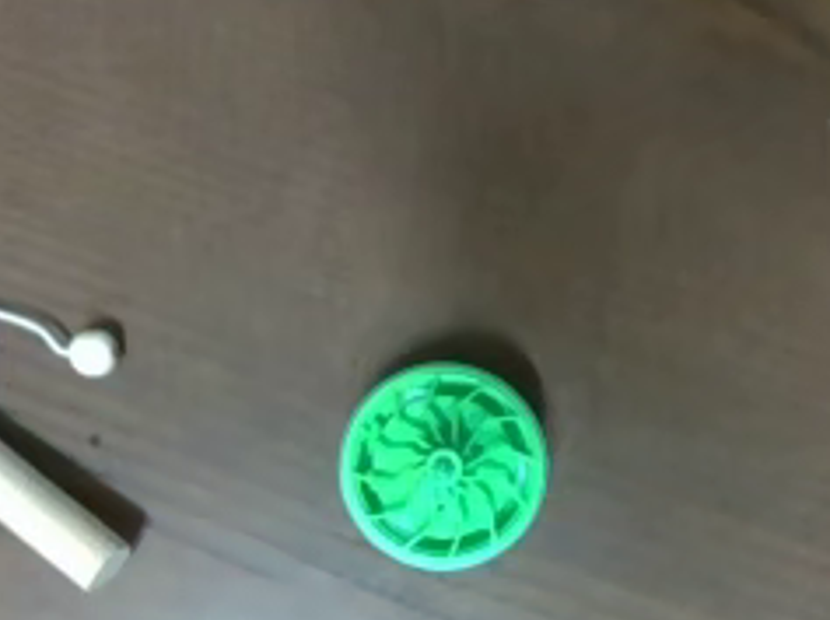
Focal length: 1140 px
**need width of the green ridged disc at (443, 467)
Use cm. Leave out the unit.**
5.1

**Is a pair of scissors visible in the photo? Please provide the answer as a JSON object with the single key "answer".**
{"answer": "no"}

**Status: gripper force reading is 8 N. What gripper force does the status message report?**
The status message reports a gripper force of 8 N.

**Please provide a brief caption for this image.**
Assorted small objects on a tabletop

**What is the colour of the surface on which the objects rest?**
Greyish brown

